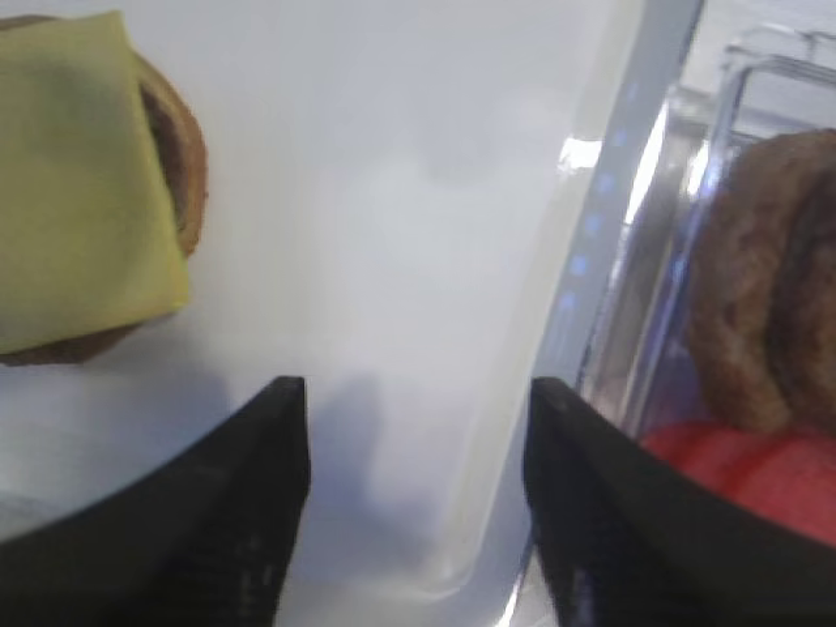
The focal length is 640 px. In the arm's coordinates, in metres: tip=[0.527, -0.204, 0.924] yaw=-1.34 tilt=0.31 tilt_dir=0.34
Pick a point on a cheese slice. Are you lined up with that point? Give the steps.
Cheese slice: at (92, 257)
Where the gripper would land: (427, 348)
Offset right in the picture ≈ -0.088 m
Offset up in the picture ≈ 0.030 m
Picture right, in the arm's axes = (cos(yaw), sin(yaw)) = (cos(-1.34), sin(-1.34)) = (0.229, -0.973)
Picture up, in the arm's axes = (-sin(yaw), cos(yaw)) = (0.973, 0.229)
Move = offset right * picture right + offset up * picture up = -0.088 * (0.229, -0.973) + 0.030 * (0.973, 0.229) = (0.009, 0.092) m
Target = tip + move = (0.527, -0.204) + (0.009, 0.092) = (0.536, -0.112) m
Length of the move = sqrt(0.009^2 + 0.092^2) = 0.092 m
Lined up (within 0.02 m)? 0.092 >= 0.02, so no
